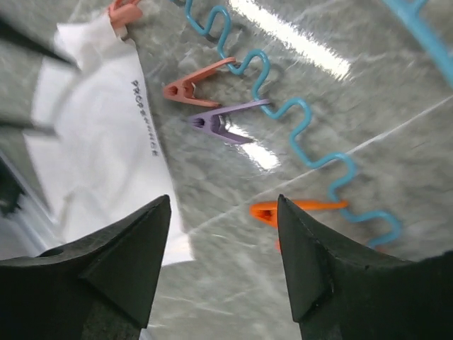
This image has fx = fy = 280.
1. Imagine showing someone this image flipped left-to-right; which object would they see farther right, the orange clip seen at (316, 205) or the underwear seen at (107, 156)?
the underwear
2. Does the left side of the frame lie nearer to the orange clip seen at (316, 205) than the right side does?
no
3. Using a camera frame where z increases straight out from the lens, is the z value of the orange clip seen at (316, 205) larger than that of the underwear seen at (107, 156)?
no
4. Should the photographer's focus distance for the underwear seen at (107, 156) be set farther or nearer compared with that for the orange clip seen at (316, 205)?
farther
